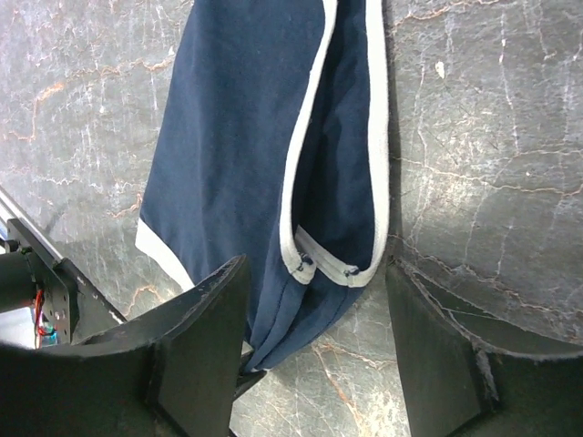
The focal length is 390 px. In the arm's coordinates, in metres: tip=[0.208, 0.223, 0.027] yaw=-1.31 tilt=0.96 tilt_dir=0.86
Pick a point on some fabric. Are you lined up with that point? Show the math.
Fabric: pixel (269, 181)
Going straight down, the gripper lands at: (336, 258)
Gap right in the image ≈ -0.038 m
Gap up in the image ≈ 0.030 m
Image right, in the arm's axes = (cos(yaw), sin(yaw)) = (cos(-1.31), sin(-1.31)) = (0.258, -0.966)
Image up, in the arm's axes = (-sin(yaw), cos(yaw)) = (0.966, 0.258)
Move = gap right × image right + gap up × image up = -0.038 × (0.258, -0.966) + 0.030 × (0.966, 0.258) = (0.019, 0.044) m
New position = tip + move = (0.208, 0.223) + (0.019, 0.044) = (0.227, 0.267) m
Distance to move = √(0.019² + 0.044²) = 0.048 m
Lined up (within 0.02 m)? 0.048 ≥ 0.02, so no
